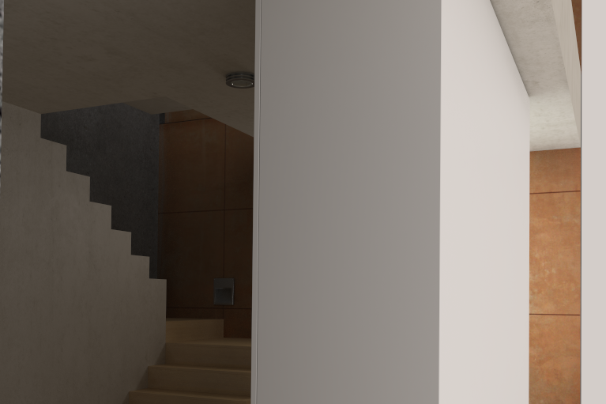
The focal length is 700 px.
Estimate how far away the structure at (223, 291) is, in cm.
692.4
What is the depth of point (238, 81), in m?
3.83
